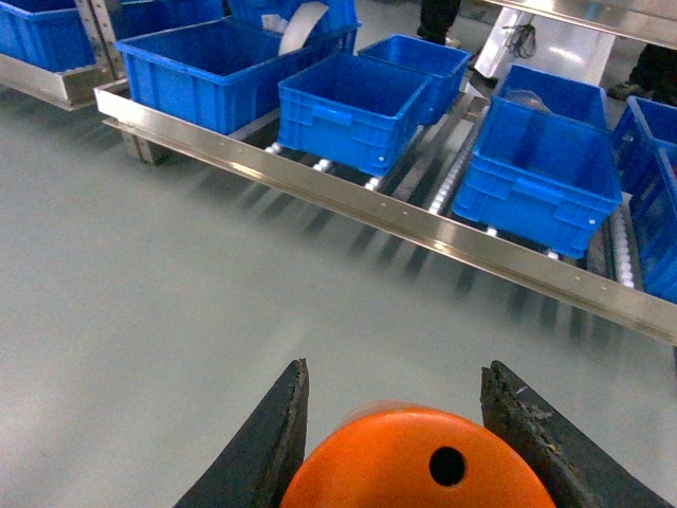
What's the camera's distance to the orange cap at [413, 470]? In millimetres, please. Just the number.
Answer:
66
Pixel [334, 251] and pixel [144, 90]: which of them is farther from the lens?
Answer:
pixel [334, 251]
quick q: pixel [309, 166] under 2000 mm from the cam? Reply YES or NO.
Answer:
YES
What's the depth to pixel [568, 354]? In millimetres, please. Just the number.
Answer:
1219
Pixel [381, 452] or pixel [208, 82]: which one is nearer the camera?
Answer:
pixel [381, 452]
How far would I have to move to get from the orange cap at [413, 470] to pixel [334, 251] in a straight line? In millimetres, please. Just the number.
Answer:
1339
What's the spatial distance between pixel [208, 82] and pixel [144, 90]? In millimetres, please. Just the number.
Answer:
251
